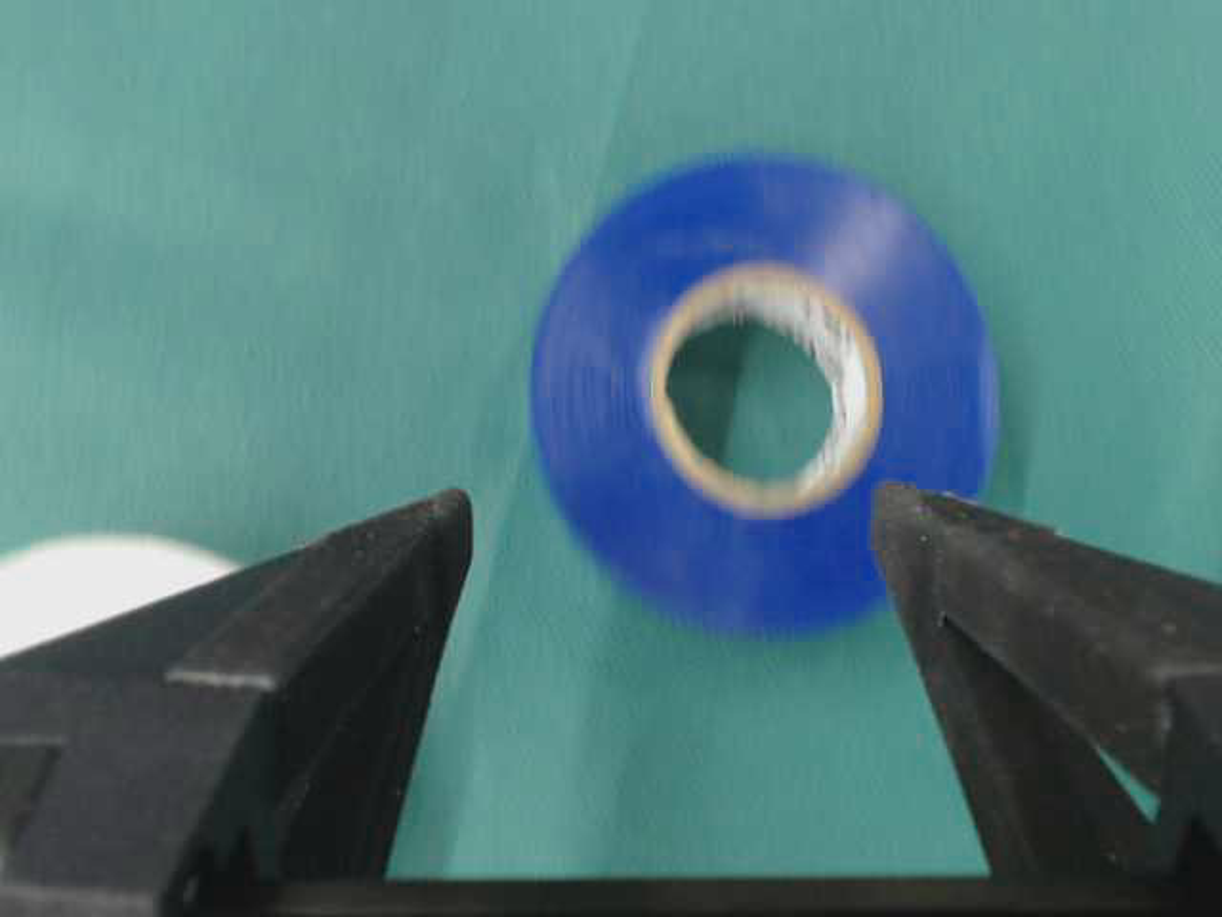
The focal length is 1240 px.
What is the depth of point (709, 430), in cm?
21.4
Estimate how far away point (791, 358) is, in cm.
21.6
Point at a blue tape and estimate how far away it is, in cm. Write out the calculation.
Position in the image: (936, 400)
Edge pixels: (600, 560), (917, 218)
Size in pixels = √((917 - 600)² + (560 - 218)²) = 466 px
Physical size ≈ 7.6 cm
Depth = focal length · physical size / size in pixels = 1240 · 7.6 / 466 = 20.2 cm
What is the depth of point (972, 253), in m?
0.221
